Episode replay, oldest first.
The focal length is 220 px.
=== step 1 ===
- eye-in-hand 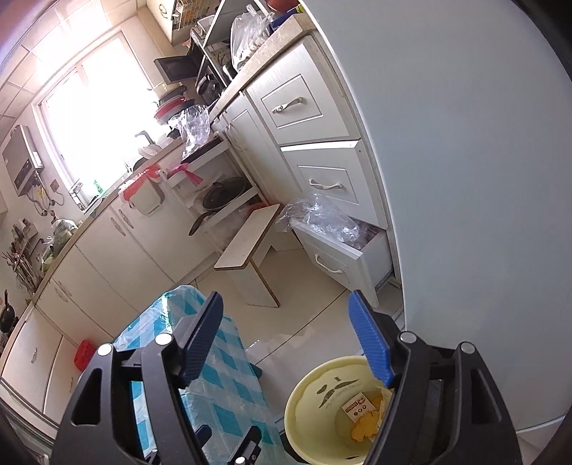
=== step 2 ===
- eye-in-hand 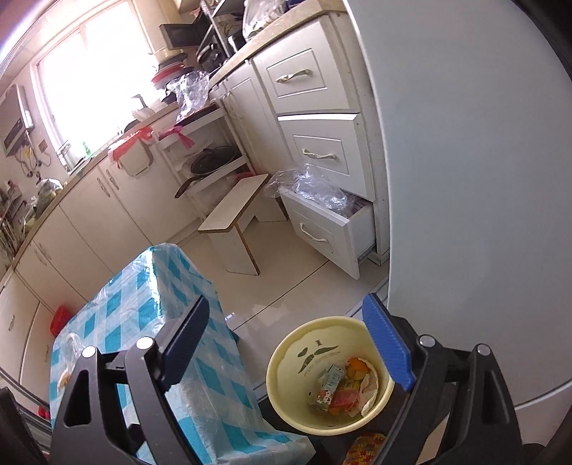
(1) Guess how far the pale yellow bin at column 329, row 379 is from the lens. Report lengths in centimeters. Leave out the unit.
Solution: 44.1
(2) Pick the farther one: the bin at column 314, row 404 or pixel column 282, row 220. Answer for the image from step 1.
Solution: pixel column 282, row 220
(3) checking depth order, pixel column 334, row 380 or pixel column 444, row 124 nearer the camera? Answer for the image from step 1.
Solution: pixel column 444, row 124
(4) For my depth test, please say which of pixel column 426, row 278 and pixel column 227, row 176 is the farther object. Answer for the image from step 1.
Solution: pixel column 227, row 176
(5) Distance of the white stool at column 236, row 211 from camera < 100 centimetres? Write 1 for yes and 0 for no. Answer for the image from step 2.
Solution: 1
